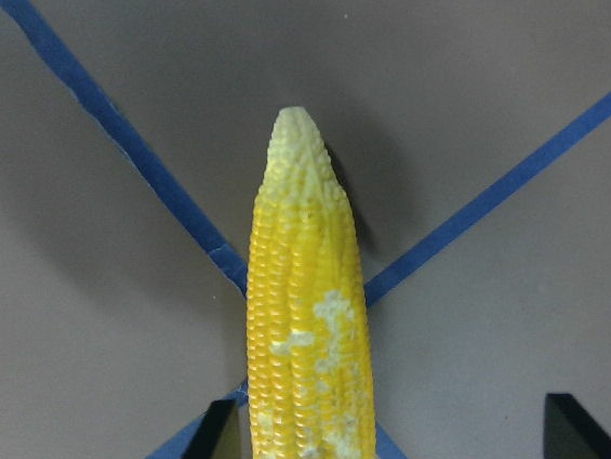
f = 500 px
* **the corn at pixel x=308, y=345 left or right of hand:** left
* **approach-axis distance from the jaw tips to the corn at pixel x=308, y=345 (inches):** 0.8
